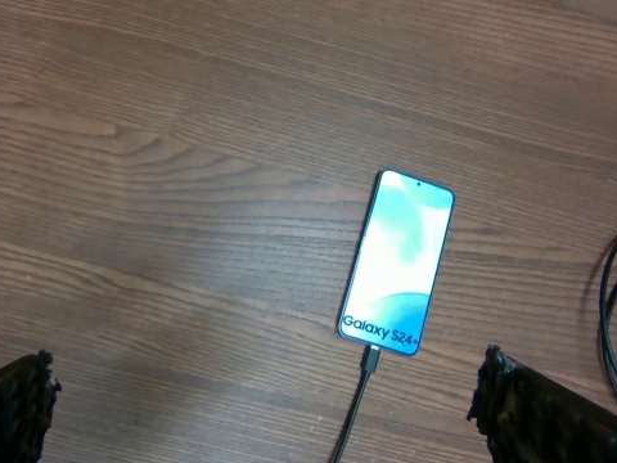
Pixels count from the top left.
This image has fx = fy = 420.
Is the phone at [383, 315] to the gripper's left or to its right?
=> Right
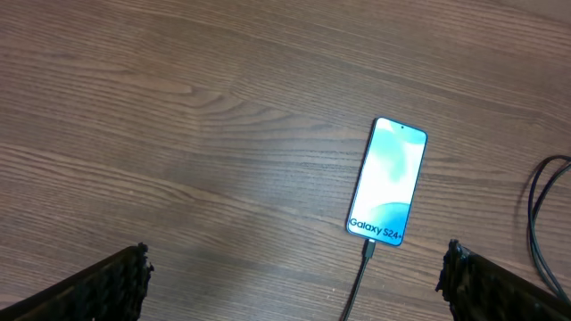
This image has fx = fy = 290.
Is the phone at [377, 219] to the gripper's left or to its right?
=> Right
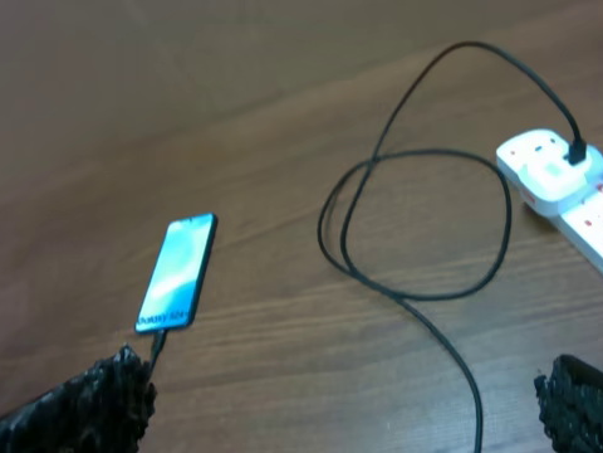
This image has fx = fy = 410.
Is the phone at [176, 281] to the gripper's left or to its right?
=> Left
